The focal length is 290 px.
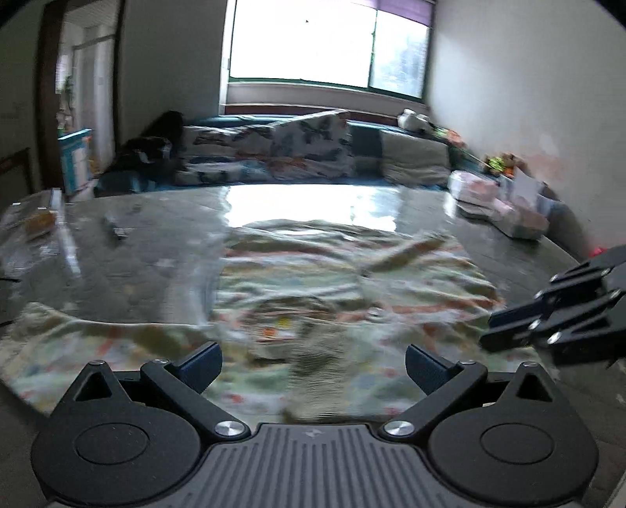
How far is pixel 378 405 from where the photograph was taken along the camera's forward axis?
17.2cm

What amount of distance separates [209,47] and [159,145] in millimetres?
925

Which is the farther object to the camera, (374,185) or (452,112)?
(452,112)

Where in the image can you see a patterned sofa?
[274, 149]

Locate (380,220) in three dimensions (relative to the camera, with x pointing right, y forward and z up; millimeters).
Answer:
(112, 483, 93)

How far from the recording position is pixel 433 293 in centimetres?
31.3

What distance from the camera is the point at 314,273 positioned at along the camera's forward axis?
33.2 centimetres

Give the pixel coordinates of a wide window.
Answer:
[329,43]

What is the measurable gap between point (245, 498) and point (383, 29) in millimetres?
3437

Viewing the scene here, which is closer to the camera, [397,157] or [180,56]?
[180,56]

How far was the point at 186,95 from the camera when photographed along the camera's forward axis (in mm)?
1608

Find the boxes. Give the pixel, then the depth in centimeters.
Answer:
(505,203), 51.5 centimeters

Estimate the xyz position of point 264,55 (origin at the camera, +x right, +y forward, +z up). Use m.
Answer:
(-0.474, 2.150, 2.084)

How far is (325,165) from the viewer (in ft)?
6.07

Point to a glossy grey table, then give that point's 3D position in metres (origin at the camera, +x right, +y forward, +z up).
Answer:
(129,258), at (-0.240, 0.324, 0.022)

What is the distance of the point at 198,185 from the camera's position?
1.56 m

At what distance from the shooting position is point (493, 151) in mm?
1941

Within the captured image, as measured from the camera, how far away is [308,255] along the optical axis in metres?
0.37

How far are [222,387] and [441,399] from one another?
6.48 inches

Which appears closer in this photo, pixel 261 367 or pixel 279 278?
pixel 261 367

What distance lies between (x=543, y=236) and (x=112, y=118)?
251.0 centimetres

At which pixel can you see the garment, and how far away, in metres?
(333,289), 0.308 metres
